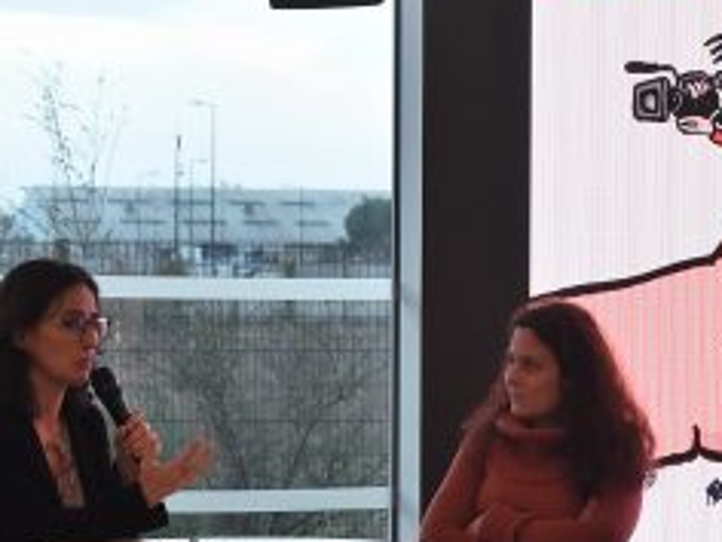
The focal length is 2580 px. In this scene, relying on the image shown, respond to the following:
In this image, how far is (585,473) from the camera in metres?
5.30

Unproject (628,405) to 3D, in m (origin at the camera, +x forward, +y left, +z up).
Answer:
(5.32, -0.55, -0.28)

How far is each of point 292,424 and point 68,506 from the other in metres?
0.91

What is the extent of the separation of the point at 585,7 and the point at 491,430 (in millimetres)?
952

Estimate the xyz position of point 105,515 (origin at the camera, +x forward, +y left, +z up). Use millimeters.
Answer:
(5134, 504, -484)

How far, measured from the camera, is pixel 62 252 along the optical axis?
5846mm

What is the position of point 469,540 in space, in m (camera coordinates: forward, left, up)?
(5.27, -0.22, -0.55)

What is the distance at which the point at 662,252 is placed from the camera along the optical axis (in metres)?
5.55

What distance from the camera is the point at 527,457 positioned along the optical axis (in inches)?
211

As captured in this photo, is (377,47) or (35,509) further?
(377,47)

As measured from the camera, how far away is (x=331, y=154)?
19.7 ft

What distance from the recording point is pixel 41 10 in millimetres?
5838

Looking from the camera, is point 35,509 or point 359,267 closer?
point 35,509

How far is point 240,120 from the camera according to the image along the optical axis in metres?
5.95

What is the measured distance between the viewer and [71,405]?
5.28 meters

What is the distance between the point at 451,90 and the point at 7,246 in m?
1.06

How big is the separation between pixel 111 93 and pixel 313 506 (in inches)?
41.2

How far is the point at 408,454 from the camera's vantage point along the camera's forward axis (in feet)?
19.7

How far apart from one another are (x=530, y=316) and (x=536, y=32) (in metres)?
0.68

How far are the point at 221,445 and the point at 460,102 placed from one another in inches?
38.7
